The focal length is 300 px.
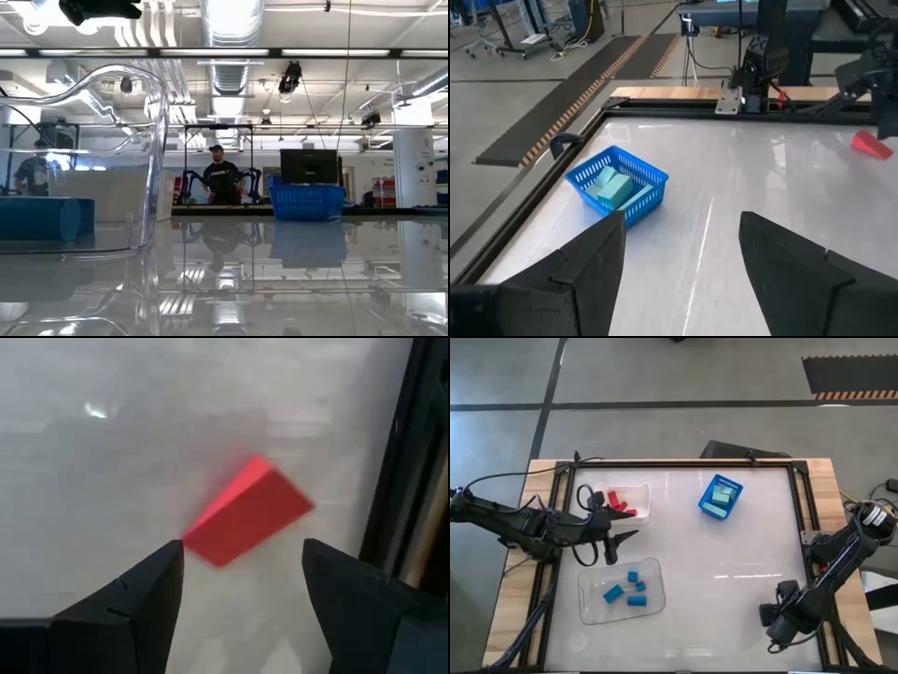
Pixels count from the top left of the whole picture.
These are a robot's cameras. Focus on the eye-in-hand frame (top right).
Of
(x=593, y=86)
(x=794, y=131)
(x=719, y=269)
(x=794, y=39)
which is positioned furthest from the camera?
(x=593, y=86)

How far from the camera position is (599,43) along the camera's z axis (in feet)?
13.247

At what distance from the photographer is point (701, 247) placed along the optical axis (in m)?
0.442

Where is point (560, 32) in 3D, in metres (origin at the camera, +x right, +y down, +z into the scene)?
(-1.672, -1.984, 4.345)

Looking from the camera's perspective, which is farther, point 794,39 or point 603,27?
point 603,27

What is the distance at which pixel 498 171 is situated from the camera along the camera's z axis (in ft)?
6.862

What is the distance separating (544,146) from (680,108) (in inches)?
71.06

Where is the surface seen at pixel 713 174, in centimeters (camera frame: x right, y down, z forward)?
(7.2, 1.1, 56.5)

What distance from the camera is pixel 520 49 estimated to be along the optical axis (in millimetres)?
4030

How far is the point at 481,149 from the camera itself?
7.683ft

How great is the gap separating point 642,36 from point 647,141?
147.81 inches

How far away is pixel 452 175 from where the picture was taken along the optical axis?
2.116 meters

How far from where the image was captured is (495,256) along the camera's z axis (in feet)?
1.526

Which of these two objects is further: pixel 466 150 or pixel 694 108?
pixel 466 150

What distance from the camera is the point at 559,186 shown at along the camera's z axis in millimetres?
585

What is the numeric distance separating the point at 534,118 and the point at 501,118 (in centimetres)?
36.6

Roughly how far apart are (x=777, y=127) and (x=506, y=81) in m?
3.624

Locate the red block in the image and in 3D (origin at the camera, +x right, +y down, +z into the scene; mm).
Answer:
[870, 144], at (348, -41, 556)
